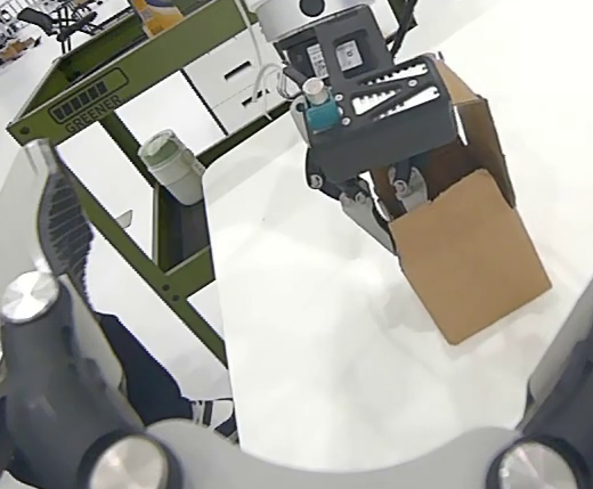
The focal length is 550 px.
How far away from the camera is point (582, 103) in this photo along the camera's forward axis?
46.0 cm

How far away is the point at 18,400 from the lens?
8.2 centimetres

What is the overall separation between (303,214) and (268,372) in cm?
17.3

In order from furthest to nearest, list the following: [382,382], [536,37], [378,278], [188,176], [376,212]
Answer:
[188,176] → [536,37] → [378,278] → [382,382] → [376,212]

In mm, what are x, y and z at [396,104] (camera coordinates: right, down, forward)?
(42, -60, 234)

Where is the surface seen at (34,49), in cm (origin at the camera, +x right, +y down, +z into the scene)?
(-224.3, -161.7, 459.4)

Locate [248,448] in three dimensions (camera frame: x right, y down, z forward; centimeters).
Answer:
(-3.5, 14.4, 44.3)

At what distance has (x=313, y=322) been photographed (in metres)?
0.485

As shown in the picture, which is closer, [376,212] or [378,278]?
[376,212]

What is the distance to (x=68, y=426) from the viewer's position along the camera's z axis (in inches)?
3.03

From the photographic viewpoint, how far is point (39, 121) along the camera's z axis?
711 millimetres

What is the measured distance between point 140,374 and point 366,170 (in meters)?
0.953

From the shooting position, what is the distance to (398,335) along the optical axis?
0.426 meters

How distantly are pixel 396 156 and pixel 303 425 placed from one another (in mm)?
247

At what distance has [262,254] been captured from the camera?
585mm

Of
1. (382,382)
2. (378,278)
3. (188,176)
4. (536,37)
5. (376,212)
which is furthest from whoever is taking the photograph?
(188,176)

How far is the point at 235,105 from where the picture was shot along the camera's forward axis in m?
1.871

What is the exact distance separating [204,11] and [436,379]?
21.46 inches

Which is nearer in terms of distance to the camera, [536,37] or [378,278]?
[378,278]

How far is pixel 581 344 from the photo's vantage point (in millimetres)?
78

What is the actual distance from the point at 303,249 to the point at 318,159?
31.1cm

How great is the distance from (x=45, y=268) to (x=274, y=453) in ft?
1.171
